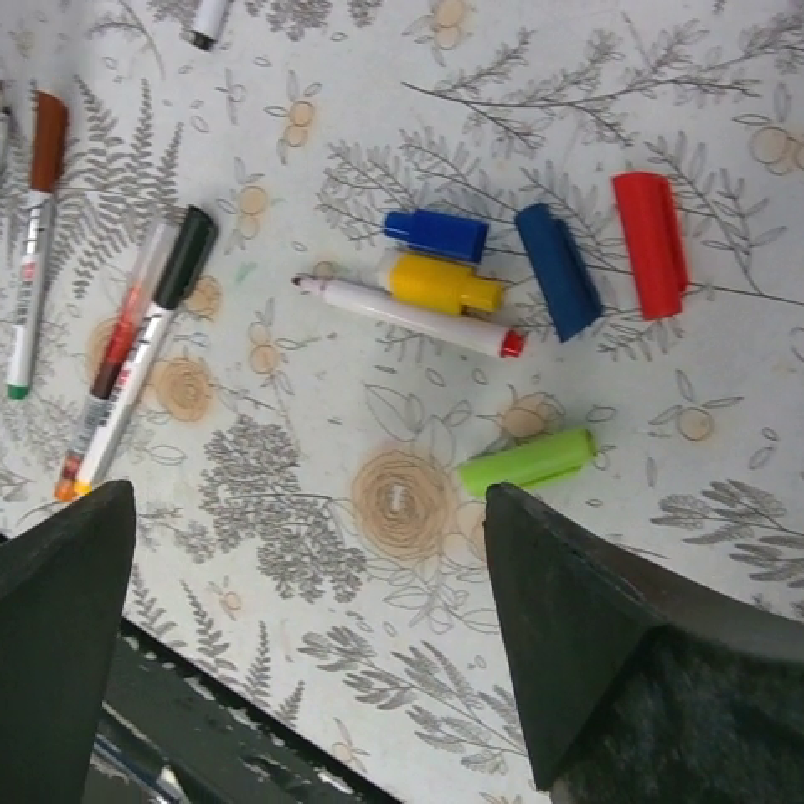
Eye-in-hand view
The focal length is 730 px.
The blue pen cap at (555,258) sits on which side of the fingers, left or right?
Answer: Right.
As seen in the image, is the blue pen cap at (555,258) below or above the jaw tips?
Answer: Above.
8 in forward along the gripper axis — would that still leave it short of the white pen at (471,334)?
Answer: No.
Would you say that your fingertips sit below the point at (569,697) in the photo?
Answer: No.
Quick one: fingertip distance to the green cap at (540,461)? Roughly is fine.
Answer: ~4 in.
